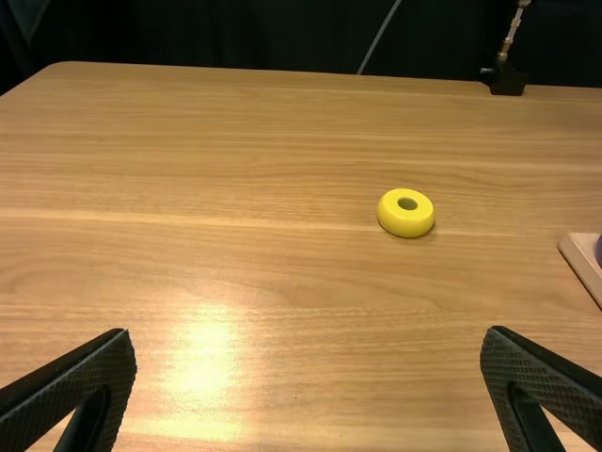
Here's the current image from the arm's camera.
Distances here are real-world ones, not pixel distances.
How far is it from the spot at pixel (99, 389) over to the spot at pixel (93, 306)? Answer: About 0.207 m.
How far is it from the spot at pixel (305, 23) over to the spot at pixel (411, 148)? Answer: About 0.375 m.
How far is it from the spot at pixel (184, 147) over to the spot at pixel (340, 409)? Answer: About 0.309 m.
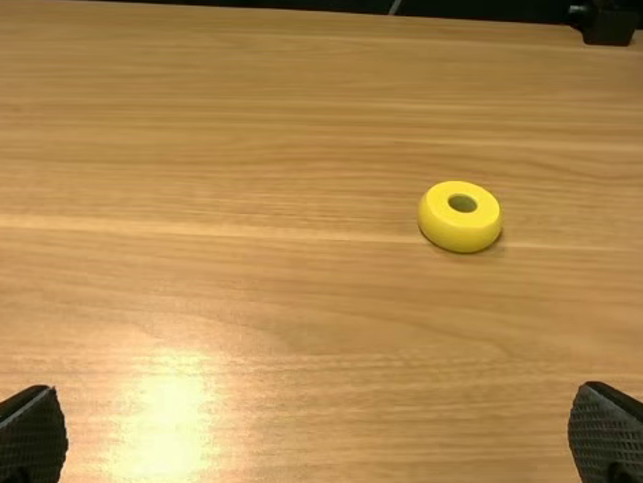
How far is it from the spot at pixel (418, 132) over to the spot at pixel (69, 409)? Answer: About 0.296 m.
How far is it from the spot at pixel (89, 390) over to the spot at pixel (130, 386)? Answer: About 0.018 m.
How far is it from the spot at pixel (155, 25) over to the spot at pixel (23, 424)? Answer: About 0.527 m.
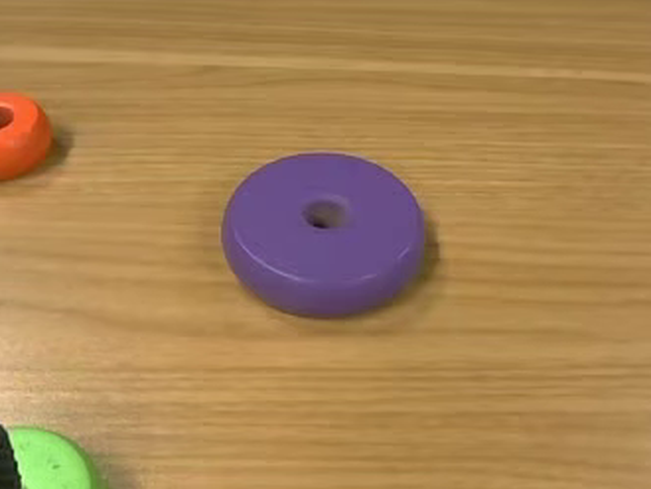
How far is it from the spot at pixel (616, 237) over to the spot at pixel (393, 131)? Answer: About 0.115 m.
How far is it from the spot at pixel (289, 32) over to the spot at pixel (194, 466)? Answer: About 0.263 m.
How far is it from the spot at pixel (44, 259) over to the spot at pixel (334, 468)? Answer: About 0.138 m.
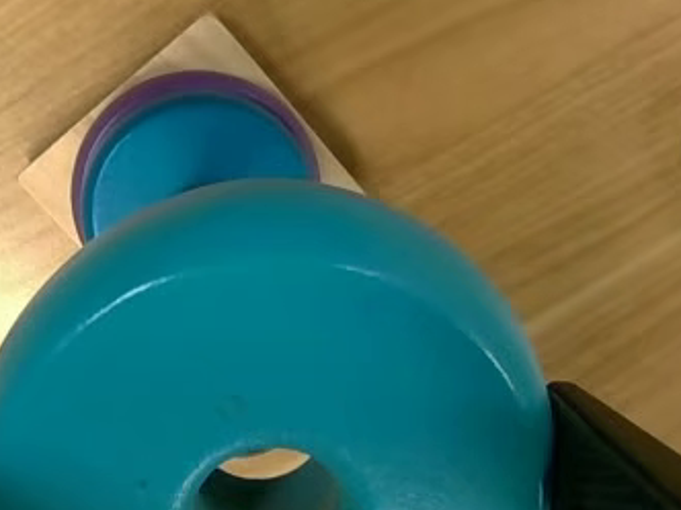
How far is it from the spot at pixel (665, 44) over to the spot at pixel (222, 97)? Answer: About 0.179 m.
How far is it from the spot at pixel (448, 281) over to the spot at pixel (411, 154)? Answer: About 0.219 m.
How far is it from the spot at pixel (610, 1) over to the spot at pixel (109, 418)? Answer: About 0.275 m.
